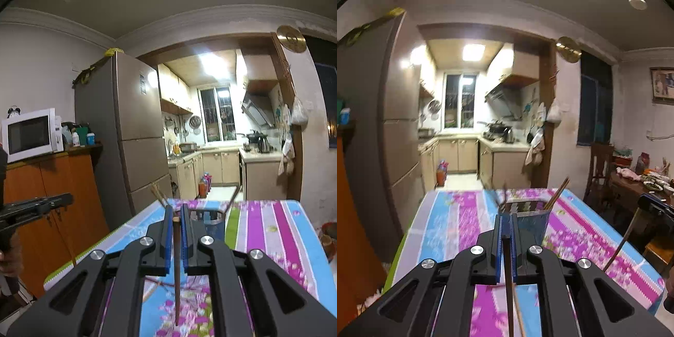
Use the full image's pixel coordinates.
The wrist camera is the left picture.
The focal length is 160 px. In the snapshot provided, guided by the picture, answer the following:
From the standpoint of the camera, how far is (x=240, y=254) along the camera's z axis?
0.068 m

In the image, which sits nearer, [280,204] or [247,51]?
[280,204]

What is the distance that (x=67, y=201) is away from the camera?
206 mm

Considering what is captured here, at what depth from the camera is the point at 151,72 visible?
1.280 m

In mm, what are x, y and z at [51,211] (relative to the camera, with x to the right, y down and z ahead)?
(-688, 245, 724)

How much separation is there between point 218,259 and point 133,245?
0.140ft

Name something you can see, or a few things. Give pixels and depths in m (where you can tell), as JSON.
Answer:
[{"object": "orange wooden cabinet", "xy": [82, 224], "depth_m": 0.915}, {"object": "tall grey fridge", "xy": [134, 135], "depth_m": 1.103}, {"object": "long table", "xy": [287, 233], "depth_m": 0.387}, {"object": "brown wooden chopstick", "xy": [176, 272]}]

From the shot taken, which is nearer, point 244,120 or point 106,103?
point 106,103

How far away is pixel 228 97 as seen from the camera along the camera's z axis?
10.552 feet

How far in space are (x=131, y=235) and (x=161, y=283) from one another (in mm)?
279

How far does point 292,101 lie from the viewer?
103.2cm

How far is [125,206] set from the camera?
3.640 ft

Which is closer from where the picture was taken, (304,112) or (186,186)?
(304,112)

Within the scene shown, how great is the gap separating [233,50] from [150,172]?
83.19 inches

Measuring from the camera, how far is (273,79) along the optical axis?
1245mm

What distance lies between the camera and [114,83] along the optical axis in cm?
94.1

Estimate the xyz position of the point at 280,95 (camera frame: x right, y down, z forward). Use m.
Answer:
(1.263, -0.845, 1.341)

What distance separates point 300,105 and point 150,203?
5.160ft
